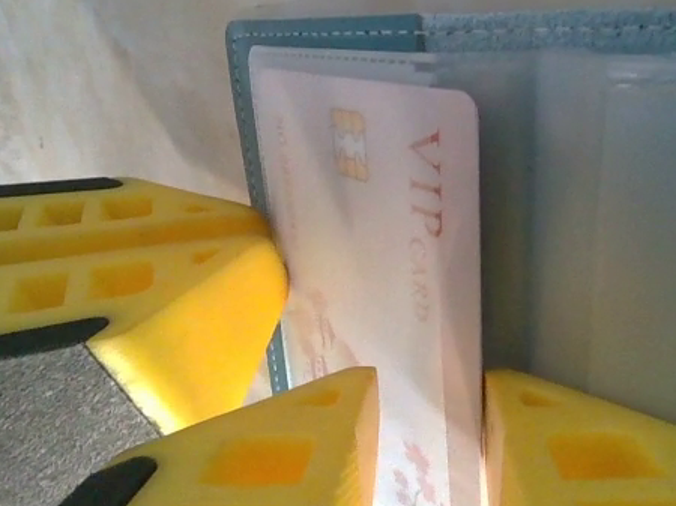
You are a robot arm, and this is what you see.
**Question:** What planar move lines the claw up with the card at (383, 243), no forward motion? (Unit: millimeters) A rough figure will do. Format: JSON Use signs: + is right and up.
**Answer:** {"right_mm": -7, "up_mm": 22}

